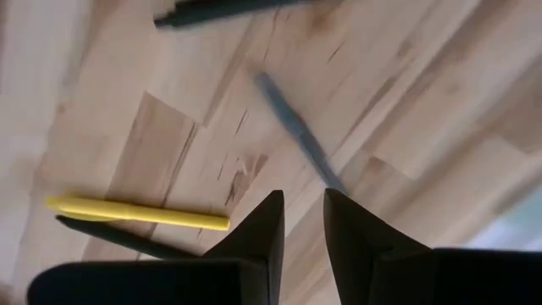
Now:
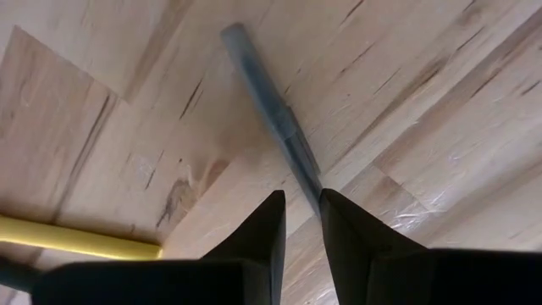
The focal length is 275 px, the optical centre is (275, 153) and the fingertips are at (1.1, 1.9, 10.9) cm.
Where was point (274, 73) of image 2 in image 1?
[290, 99]
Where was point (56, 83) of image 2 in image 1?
[165, 121]
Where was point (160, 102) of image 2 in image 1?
[224, 124]
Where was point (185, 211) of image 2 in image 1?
[242, 192]
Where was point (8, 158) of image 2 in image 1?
[138, 168]
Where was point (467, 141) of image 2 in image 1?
[423, 125]
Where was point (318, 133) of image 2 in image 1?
[322, 132]
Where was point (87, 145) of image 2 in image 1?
[181, 156]
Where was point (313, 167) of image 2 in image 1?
[322, 154]
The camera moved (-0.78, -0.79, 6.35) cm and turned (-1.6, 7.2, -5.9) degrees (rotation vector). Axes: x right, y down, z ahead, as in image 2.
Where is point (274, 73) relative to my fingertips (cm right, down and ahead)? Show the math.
Match in image 1: (290, 99)
Lens distortion: small
With the camera's turn undone = (290, 99) rotated by (1.6, -7.2, 5.9) degrees = (261, 91)
Disparity in y = 91 - 73 = 18 px
Pixels from centre = 91 - 153 = -62 px
Depth = (focal length * move down - pixels from centre * move ahead) / disparity = (275 * (-0.79) - (-62) * 6.35) / 18 = (-217.25 - (-393.7)) / 18 = 176.45 / 18 = 9.8 cm
Right of the camera = (x - centre x) * depth / focal length = (274 - 275) * 9.8 / 275 = 0.0 cm
Down from the camera = (y - centre y) * depth / focal length = (73 - 153) * 9.8 / 275 = -2.9 cm
From the fingertips = (right, down, depth) - fingertips = (0.0, -2.9, 9.8) - (1.1, 1.9, 10.9) = (-1.1, -4.8, -1.1) cm
Between the fingers? no
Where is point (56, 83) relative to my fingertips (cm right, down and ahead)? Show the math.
Match in image 1: (165, 121)
Lens distortion: small
With the camera's turn undone = (165, 121) rotated by (1.6, -7.2, 5.9) degrees = (127, 97)
Disparity in x = 127 - 56 = 71 px
Pixels from centre = 127 - 275 = -148 px
Depth = (focal length * move right - pixels from centre * move ahead) / disparity = (275 * (-0.78) - (-148) * 6.35) / 71 = (-214.5 - (-939.8)) / 71 = 725.3 / 71 = 10.2 cm
Right of the camera ≈ -8.3 cm
Down from the camera ≈ -2.6 cm
From the fingertips = (right, down, depth) - fingertips = (-8.3, -2.6, 10.2) - (1.1, 1.9, 10.9) = (-9.4, -4.5, -0.7) cm
Between the fingers? no
